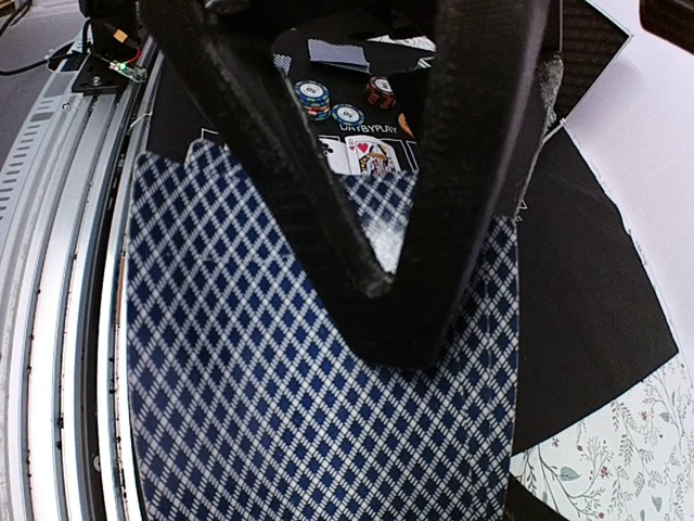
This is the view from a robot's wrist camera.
Assess if the spot at pixel (139, 101) is at a larger distance from the camera than the spot at pixel (627, 190). Answer yes or no. no
how far away is the spot at pixel (118, 105) from the camera in this shot around 0.328 meters
What's the front-to-back distance from the spot at pixel (532, 356) to the spot at pixel (293, 42), relative to the camera? around 0.149 meters
camera to the spot at pixel (577, 268) distance pls around 0.404 meters
The spot at pixel (573, 54) is how far from the camera? around 0.461 meters
